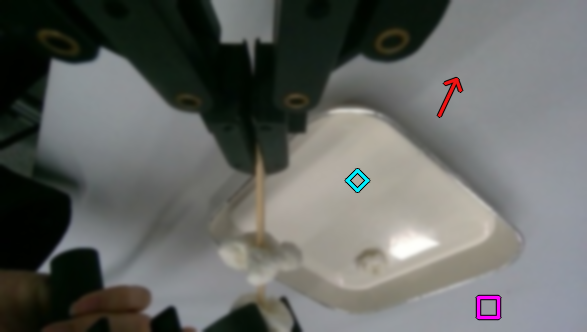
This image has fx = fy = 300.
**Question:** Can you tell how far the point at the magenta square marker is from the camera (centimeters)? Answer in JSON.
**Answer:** {"answer_cm": 24.0}

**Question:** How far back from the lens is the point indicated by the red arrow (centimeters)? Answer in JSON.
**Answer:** {"answer_cm": 13.1}

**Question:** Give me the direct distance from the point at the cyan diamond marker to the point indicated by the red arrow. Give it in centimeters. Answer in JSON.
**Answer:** {"answer_cm": 7.3}

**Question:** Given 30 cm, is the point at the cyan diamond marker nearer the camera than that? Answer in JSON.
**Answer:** {"answer": true}

